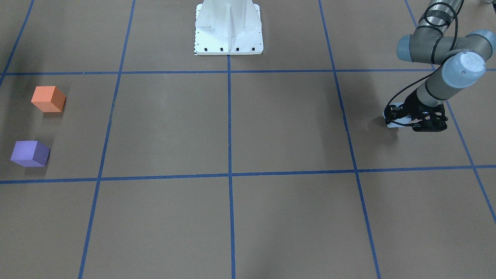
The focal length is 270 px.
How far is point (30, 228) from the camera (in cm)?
74.6
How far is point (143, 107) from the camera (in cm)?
91.8
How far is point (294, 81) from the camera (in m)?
1.000
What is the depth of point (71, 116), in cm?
88.8
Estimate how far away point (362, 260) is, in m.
0.745
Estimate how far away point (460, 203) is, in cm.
83.6
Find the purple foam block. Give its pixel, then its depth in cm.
(26, 153), 77.0 cm
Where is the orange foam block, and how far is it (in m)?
(47, 99), 0.843 m
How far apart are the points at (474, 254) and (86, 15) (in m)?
1.578
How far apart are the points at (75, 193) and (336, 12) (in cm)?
119.1
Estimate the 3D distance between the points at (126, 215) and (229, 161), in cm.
34.1
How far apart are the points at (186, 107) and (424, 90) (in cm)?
71.5
